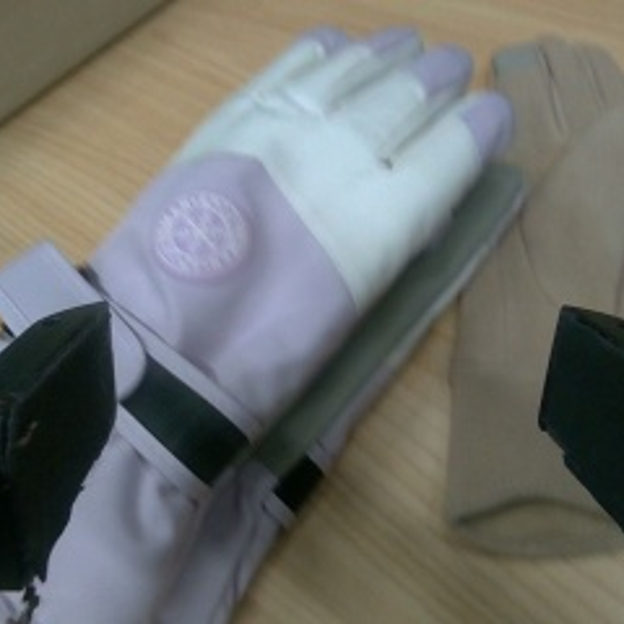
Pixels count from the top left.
Exchanging the beige glove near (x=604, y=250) with the round emblem, does the round emblem travel toward the image's right or left side?
=> right
In a left-right flipped copy of this picture, which side would the round emblem be on relative to the beige glove, left or right?
=> right
